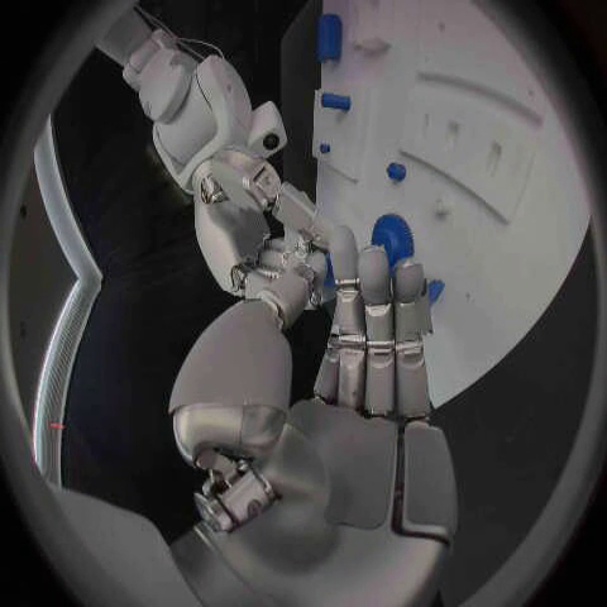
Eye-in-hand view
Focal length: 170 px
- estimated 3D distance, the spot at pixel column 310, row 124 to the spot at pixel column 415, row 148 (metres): 0.303
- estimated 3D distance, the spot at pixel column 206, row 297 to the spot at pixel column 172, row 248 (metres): 0.784
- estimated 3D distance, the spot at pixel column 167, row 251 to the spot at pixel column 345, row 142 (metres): 1.657
